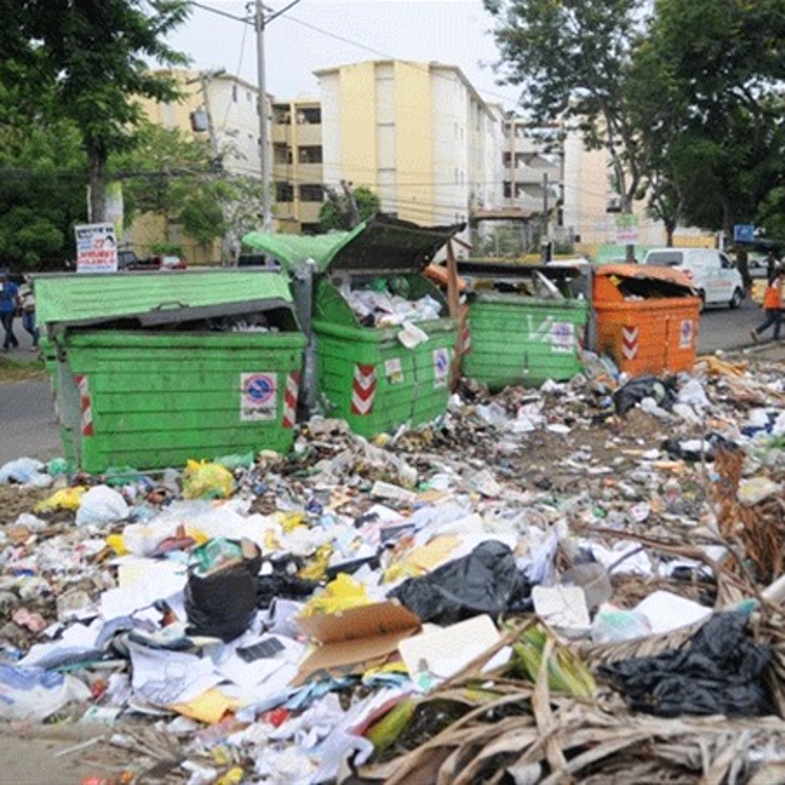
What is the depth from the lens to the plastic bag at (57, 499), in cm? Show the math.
Edges: (34, 510), (87, 488)
True size across the line of sight ≈ 32.5 cm
Size in the image = √((87 - 34)² + (510 - 488)²) = 57 px
Focal length ≈ 930 px
Depth = focal length · true size / size in the image = 930 · 32.5 / 57 = 530.3 cm
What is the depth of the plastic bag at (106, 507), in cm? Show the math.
Edges: (76, 510), (129, 510)
True size across the line of sight ≈ 29.6 cm
Size in the image = 129 - 76 = 53 px
Depth = focal length · true size / size in the image = 930 · 29.6 / 53 = 519.4 cm
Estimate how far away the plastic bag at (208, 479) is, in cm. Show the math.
Edges: (182, 480), (235, 480)
True size across the line of sight ≈ 31.5 cm
Size in the image = 235 - 182 = 53 px
Depth = focal length · true size / size in the image = 930 · 31.5 / 53 = 552.7 cm
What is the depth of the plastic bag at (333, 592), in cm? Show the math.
Edges: (301, 611), (368, 590)
True size across the line of sight ≈ 29.6 cm
Size in the image = √((368 - 301)² + (611 - 590)²) = 70 px
Depth = focal length · true size / size in the image = 930 · 29.6 / 70 = 393.3 cm
